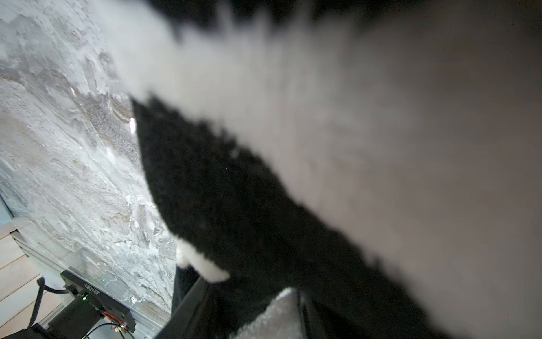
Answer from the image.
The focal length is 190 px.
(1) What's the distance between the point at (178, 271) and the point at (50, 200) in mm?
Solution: The segment joining the point at (178, 271) and the point at (50, 200) has a length of 310 millimetres.
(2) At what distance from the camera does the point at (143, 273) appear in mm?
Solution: The point at (143, 273) is at a depth of 249 millimetres.
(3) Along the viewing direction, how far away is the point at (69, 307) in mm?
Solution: The depth at the point at (69, 307) is 344 millimetres.
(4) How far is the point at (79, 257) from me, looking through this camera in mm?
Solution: The distance between the lens and the point at (79, 257) is 325 millimetres.
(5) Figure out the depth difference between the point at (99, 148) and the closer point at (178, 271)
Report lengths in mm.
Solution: Seen from the camera, the point at (99, 148) lies further off than the point at (178, 271) by about 78 millimetres.
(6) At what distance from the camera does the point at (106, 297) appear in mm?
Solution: The depth of the point at (106, 297) is 354 millimetres.
